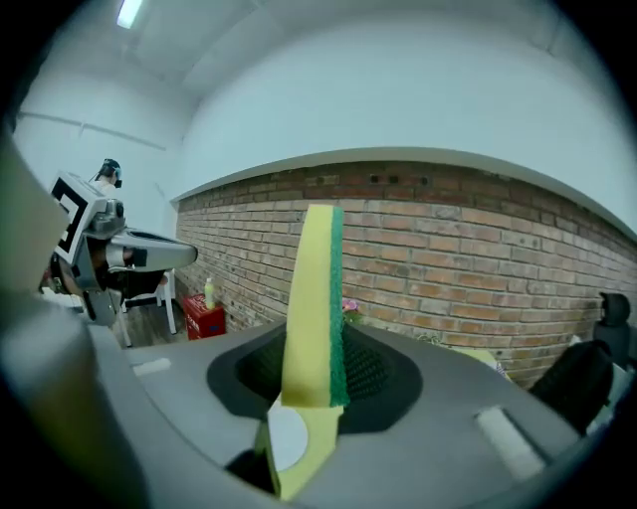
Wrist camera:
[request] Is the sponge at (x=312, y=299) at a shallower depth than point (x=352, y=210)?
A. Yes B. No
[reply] A.
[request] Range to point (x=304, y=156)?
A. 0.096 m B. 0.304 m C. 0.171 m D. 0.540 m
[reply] D.
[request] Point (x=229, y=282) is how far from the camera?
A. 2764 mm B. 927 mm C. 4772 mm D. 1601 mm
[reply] B.
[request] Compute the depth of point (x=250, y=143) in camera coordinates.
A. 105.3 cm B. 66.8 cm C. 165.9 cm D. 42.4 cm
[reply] B.
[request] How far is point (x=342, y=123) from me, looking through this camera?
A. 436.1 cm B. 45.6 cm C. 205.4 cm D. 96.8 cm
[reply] B.
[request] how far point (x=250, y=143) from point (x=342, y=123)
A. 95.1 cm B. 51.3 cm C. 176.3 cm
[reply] B.
